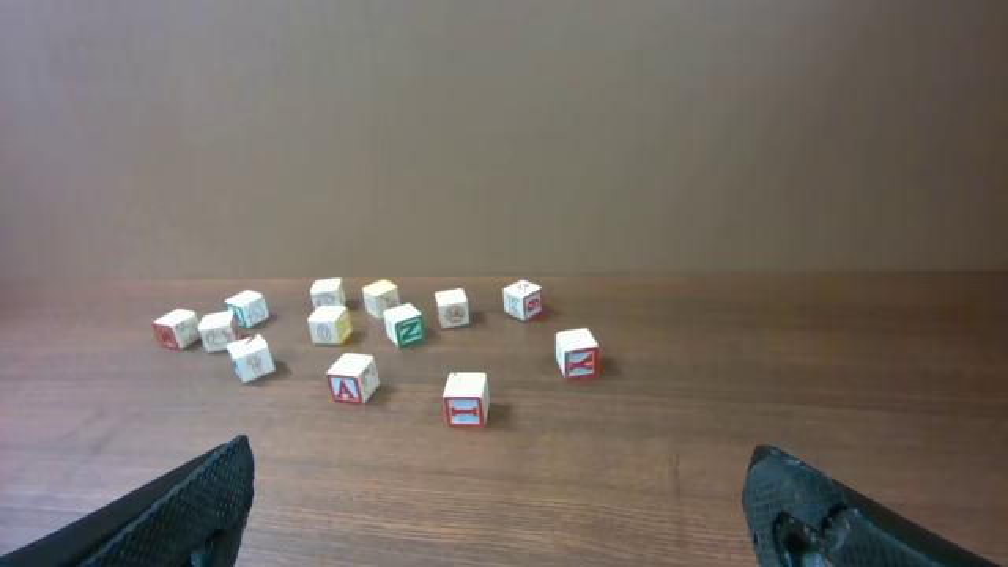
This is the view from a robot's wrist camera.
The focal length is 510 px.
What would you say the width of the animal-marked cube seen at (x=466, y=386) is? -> 3.4 cm
